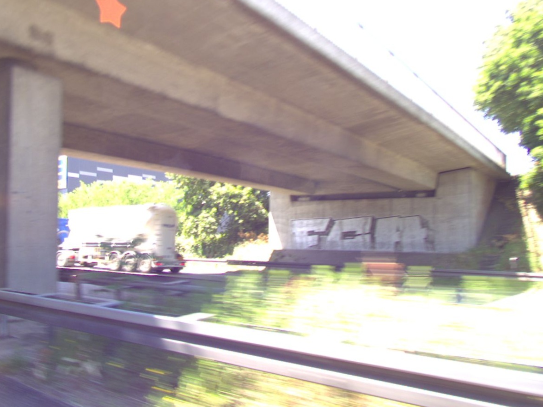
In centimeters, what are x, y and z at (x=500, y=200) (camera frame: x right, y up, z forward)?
(1417, 12, 3125)

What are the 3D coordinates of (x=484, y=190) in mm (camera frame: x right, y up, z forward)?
(12744, 692, 30074)

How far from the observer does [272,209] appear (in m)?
34.5

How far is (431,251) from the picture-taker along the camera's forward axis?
28.2 m

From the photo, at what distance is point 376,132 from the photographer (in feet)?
62.4

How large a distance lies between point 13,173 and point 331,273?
18.9 ft

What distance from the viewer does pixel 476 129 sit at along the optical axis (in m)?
25.7

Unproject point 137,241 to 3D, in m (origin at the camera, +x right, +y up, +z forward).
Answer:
(-1.72, -0.47, 5.73)

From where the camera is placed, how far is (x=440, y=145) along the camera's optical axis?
2200 cm

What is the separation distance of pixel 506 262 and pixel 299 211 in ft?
43.8

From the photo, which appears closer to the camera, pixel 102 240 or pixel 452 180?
pixel 102 240

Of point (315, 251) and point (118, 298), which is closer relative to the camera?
point (118, 298)

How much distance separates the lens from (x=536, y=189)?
2664 cm

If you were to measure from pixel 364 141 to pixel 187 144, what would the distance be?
7578 millimetres

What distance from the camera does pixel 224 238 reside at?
126 feet

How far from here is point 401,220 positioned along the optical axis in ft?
96.1

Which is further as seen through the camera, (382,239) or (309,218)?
(309,218)

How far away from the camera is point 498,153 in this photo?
30.6m

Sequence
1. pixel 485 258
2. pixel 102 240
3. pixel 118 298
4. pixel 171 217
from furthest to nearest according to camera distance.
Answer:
pixel 485 258, pixel 171 217, pixel 118 298, pixel 102 240

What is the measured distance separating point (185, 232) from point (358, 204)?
1284 centimetres

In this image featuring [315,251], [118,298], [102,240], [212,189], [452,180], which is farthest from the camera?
[212,189]

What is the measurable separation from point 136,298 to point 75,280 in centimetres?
344

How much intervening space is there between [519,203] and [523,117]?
495 cm
